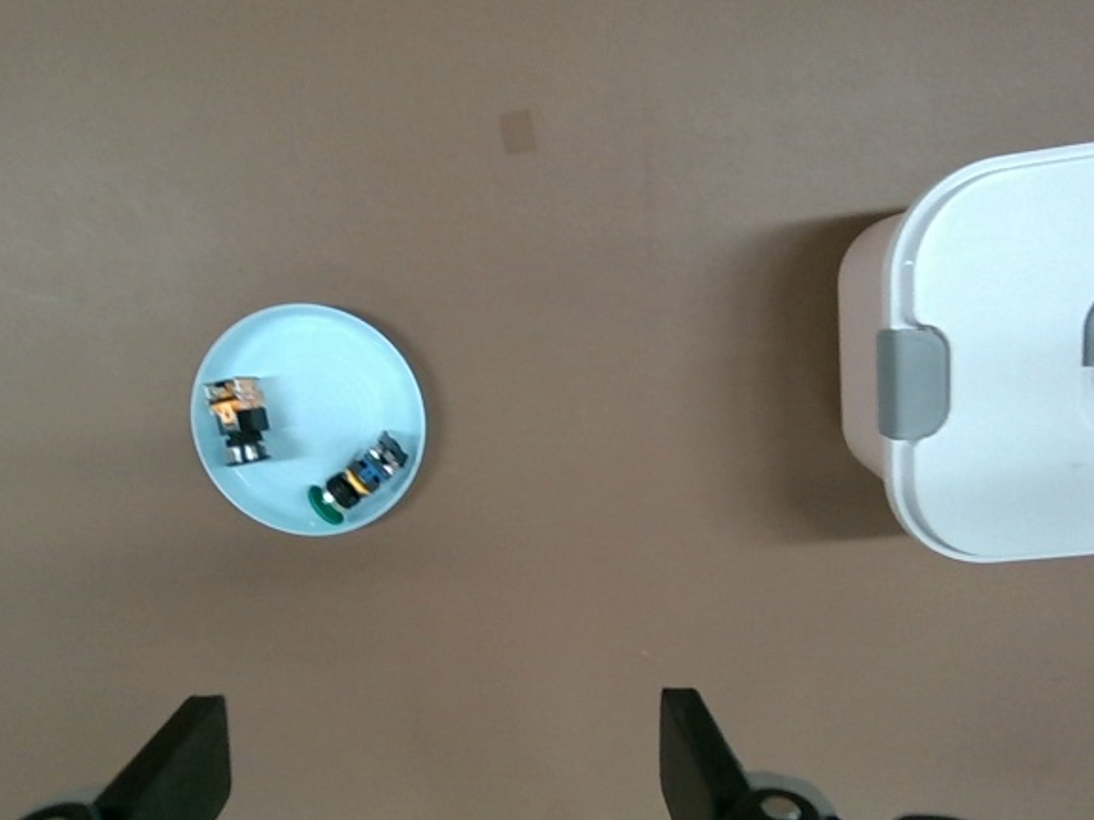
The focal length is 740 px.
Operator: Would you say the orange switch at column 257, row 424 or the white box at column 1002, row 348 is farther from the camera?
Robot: the orange switch
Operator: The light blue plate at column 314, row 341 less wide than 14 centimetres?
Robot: no
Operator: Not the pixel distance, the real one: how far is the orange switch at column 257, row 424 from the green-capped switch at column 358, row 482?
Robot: 9.3 centimetres
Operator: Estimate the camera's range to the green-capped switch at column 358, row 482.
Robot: 55.5 centimetres
